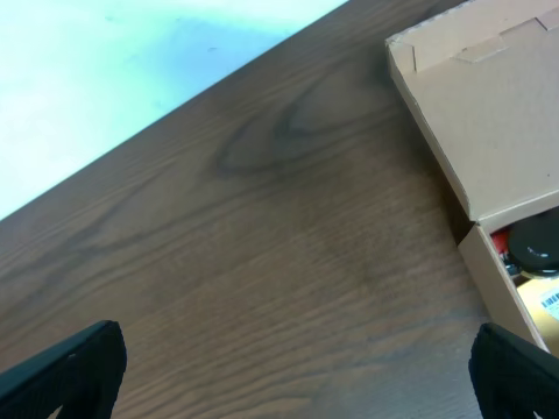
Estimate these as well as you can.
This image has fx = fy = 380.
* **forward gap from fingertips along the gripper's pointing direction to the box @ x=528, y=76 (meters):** 0.211
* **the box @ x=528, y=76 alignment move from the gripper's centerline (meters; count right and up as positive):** [0.166, 0.041]
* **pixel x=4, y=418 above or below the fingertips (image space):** below
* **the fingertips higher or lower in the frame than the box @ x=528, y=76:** lower
